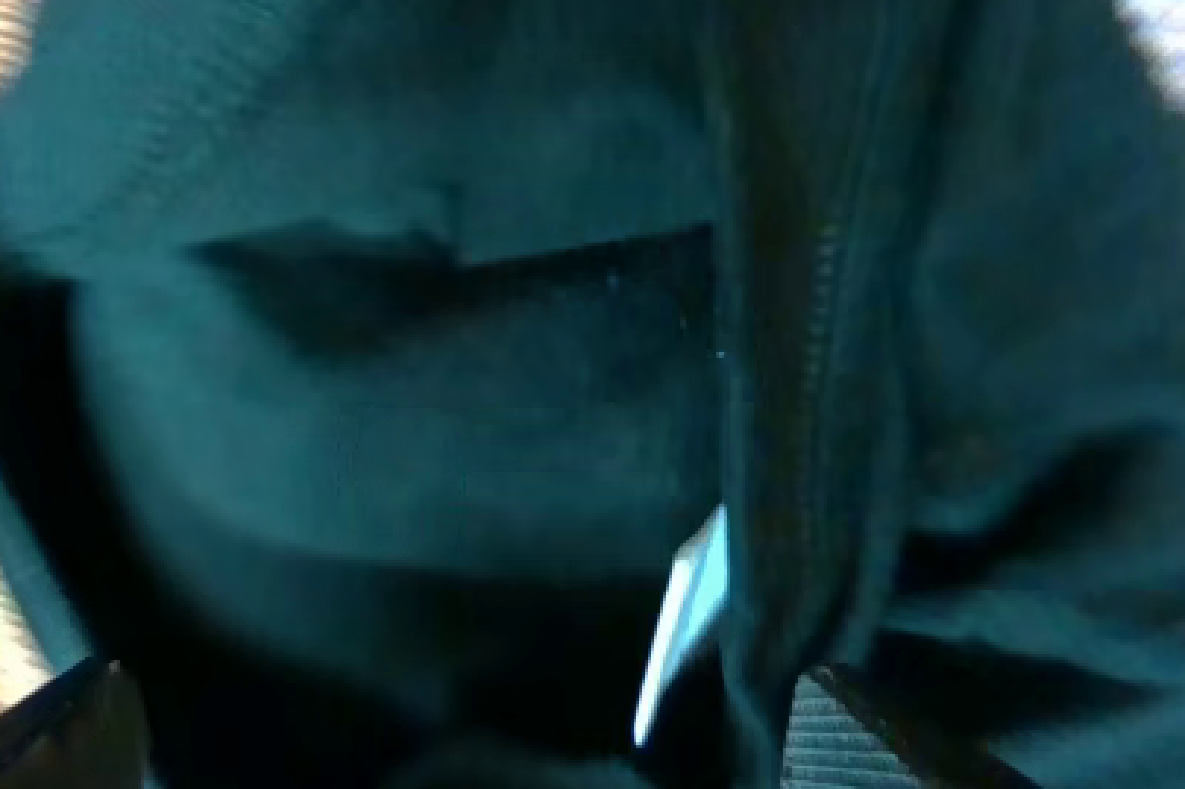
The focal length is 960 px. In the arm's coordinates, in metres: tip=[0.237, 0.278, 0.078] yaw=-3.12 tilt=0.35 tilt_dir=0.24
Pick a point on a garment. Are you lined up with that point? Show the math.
Garment: pixel (561, 189)
Going straight down, the gripper lands at: (547, 527)
Gap right in the image ≈ -0.003 m
Gap up in the image ≈ 0.041 m
Image right, in the arm's axes = (cos(yaw), sin(yaw)) = (cos(-3.12), sin(-3.12)) = (-1.000, -0.022)
Image up, in the arm's axes = (-sin(yaw), cos(yaw)) = (0.022, -1.000)
Move = gap right × image right + gap up × image up = -0.003 × (-1.000, -0.022) + 0.041 × (0.022, -1.000) = (0.004, -0.041) m
New position = tip + move = (0.237, 0.278) + (0.004, -0.041) = (0.241, 0.237) m
Distance to move = √(0.004² + (-0.041)²) = 0.041 m
Lined up (within 0.02 m)? 0.041 ≥ 0.02, so no
